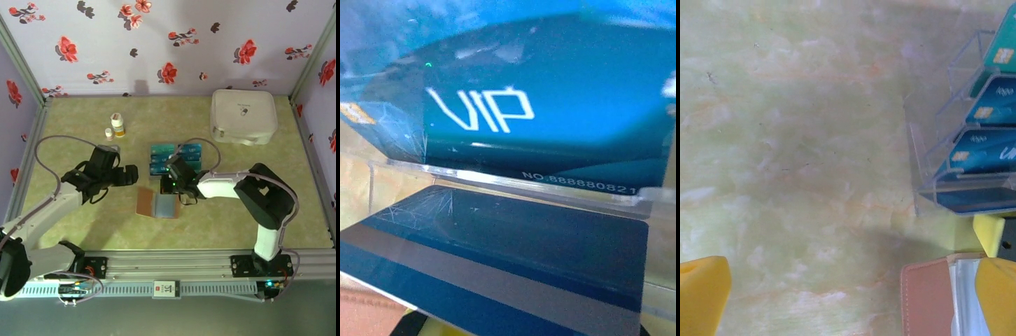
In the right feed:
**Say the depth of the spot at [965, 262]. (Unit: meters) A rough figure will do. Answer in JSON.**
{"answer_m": 0.23}

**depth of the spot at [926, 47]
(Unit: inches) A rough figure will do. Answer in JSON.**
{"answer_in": 10}

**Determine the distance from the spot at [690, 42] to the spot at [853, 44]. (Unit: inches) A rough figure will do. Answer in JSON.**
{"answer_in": 5}

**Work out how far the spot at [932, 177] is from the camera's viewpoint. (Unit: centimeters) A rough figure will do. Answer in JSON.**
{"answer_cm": 24}

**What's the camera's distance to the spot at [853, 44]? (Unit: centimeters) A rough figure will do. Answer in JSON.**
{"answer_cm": 24}

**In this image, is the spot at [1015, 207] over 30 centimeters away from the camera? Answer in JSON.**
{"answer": false}

